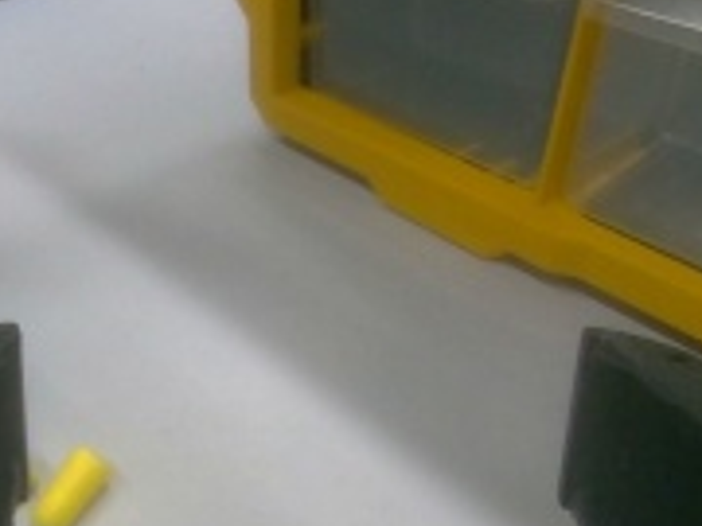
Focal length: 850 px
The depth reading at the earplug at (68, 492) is 208mm.
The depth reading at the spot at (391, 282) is 301mm.
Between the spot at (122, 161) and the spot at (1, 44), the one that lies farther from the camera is the spot at (1, 44).
